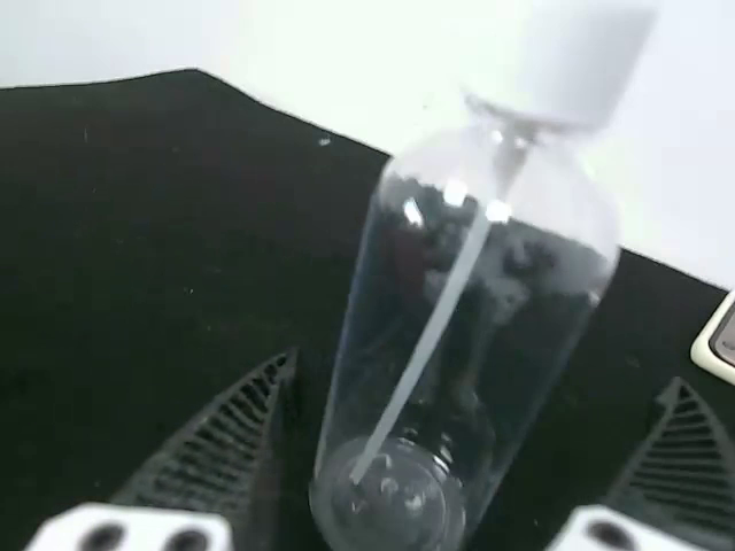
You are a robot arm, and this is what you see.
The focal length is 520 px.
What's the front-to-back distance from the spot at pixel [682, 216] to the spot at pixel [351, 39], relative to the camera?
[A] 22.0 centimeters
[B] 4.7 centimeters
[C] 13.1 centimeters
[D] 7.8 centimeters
D
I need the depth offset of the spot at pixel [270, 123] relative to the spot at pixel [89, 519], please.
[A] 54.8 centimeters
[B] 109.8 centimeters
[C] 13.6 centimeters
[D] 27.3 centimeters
D
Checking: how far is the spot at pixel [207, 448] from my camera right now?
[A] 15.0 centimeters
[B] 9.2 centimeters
B
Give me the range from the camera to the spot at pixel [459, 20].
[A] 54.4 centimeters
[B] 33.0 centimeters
B
